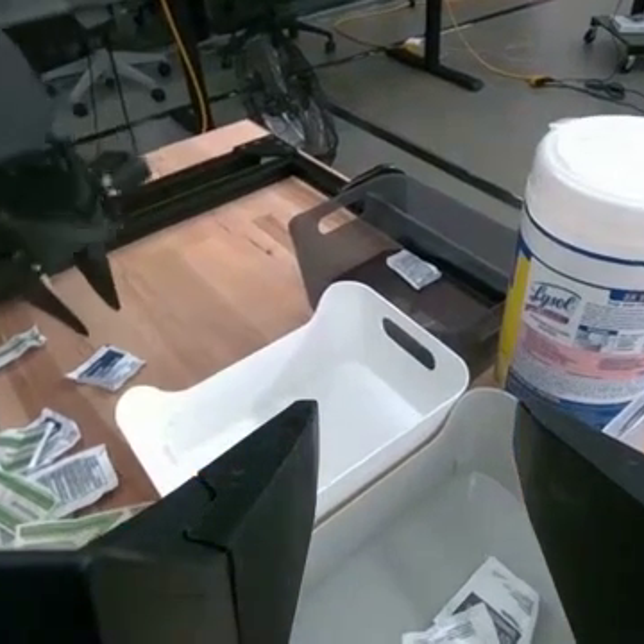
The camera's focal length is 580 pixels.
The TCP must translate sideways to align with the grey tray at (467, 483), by two inches to the right.
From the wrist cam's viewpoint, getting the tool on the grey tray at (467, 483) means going down.
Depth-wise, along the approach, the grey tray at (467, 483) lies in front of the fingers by nine inches.
